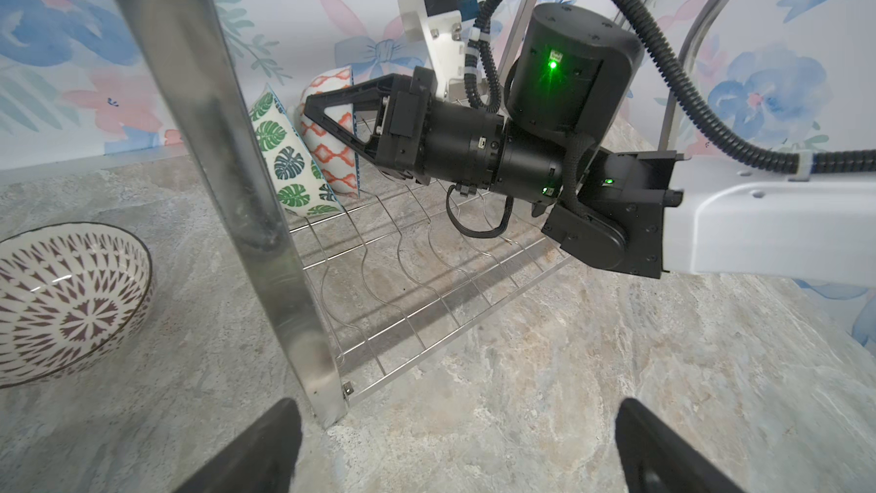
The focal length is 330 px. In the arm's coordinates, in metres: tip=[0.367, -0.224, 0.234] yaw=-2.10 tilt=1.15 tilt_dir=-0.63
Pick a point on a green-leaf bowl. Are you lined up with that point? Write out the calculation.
Green-leaf bowl: at (287, 164)
Where the gripper would land, going straight down: (398, 477)
Gap right in the image ~ -0.116 m
Gap up in the image ~ 0.181 m
Image right, in the arm's axes = (cos(yaw), sin(yaw)) = (cos(-2.10), sin(-2.10)) = (-0.505, -0.863)
Image up, in the arm's axes = (-sin(yaw), cos(yaw)) = (0.863, -0.505)
Move = gap right * image right + gap up * image up = -0.116 * (-0.505, -0.863) + 0.181 * (0.863, -0.505) = (0.215, 0.009) m
New position = tip + move = (0.367, -0.224) + (0.215, 0.009) = (0.582, -0.215) m
Length of the move = sqrt(0.215**2 + 0.009**2) = 0.215 m
Lined up (within 0.02 m)? 0.215 >= 0.02, so no
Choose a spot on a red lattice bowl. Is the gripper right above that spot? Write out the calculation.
Red lattice bowl: at (333, 157)
Where the gripper would land, going straight down: (398, 477)
Gap right in the image ~ -0.086 m
Gap up in the image ~ 0.194 m
Image right, in the arm's axes = (cos(yaw), sin(yaw)) = (cos(-2.10), sin(-2.10)) = (-0.505, -0.863)
Image up, in the arm's axes = (-sin(yaw), cos(yaw)) = (0.863, -0.505)
Move = gap right * image right + gap up * image up = -0.086 * (-0.505, -0.863) + 0.194 * (0.863, -0.505) = (0.211, -0.024) m
New position = tip + move = (0.367, -0.224) + (0.211, -0.024) = (0.578, -0.248) m
Length of the move = sqrt(0.211**2 + (-0.024)**2) = 0.212 m
Lined up (within 0.02 m)? 0.212 >= 0.02, so no
